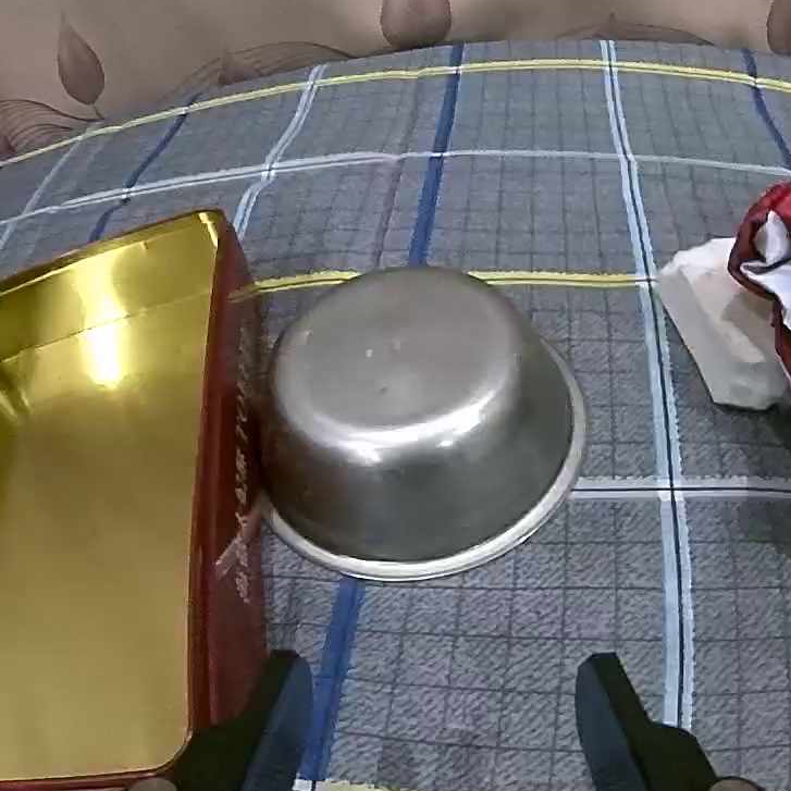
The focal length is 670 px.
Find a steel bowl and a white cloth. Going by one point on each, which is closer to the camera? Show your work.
Steel bowl: pixel (425, 430), depth ~ 19.9 cm
White cloth: pixel (721, 322), depth ~ 22.4 cm
Comparison: 19.9 < 22.4
Closer to the camera: steel bowl
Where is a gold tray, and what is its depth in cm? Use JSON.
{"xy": [45, 597], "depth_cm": 22.4}
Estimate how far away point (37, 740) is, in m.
0.195
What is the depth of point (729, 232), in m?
0.292
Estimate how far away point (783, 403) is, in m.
0.225
